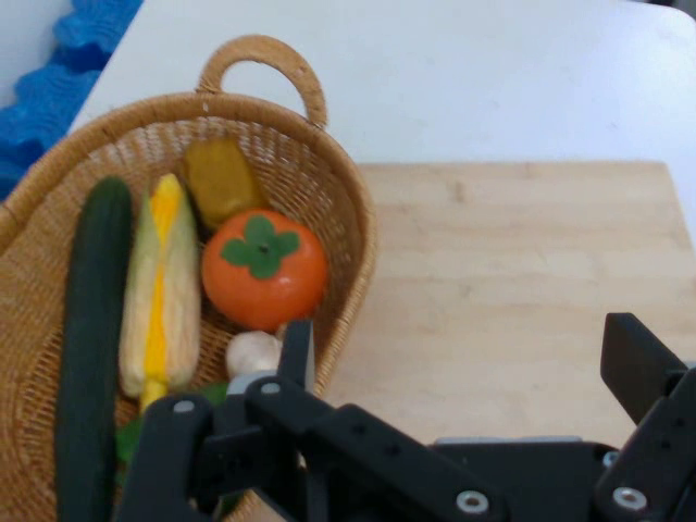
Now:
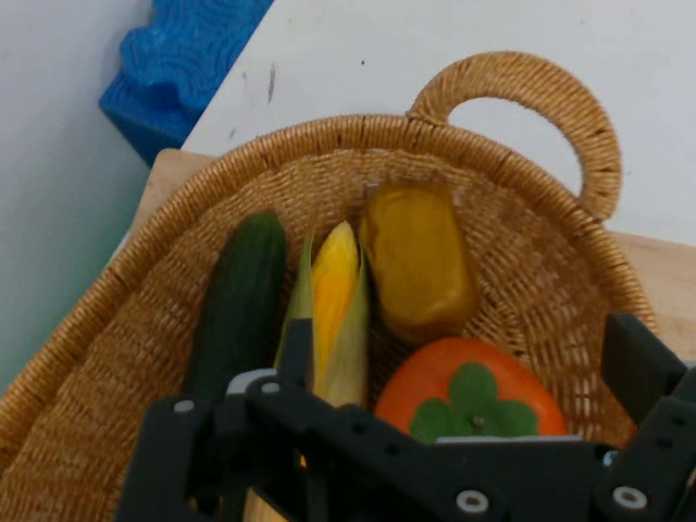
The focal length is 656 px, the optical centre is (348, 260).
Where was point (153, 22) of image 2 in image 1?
[16, 102]
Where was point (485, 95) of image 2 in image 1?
[235, 61]
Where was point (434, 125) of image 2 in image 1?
[213, 93]
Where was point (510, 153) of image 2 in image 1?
[262, 101]
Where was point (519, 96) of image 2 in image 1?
[253, 56]
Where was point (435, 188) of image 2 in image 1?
[225, 136]
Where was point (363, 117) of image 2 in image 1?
[168, 95]
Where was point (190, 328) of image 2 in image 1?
[67, 262]
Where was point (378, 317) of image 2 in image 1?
[201, 222]
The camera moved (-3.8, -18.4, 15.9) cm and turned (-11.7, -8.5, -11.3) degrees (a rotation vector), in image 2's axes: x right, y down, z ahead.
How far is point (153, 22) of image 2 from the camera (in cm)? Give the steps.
Same point in image 1: (16, 102)
Lens distortion: small
With the camera's turn undone = (16, 102) rotated by (11.7, 8.5, 11.3) degrees = (159, -90)
Parallax in y = -90 − 22 = -112 px
Pixels from centre = -90 − 260 = -350 px
Depth = (focal length × move down − pixels from centre × move ahead) / parallax = (656 × (-18.4) − (-350) × 15.9) / (-112) = (-12070.4 − (-5565)) / (-112) = -6505.4 / (-112) = 58.1 cm
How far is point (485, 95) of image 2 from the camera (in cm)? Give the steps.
Same point in image 1: (235, 61)
Lens distortion: small
With the camera's turn undone = (235, 61) rotated by (11.7, 8.5, 11.3) degrees = (386, -104)
Parallax in y = -104 − 95 = -199 px
Pixels from centre = -104 − 260 = -364 px
Depth = (focal length × move down − pixels from centre × move ahead) / parallax = (656 × (-18.4) − (-364) × 15.9) / (-199) = (-12070.4 − (-5787.6)) / (-199) = -6282.8 / (-199) = 31.6 cm
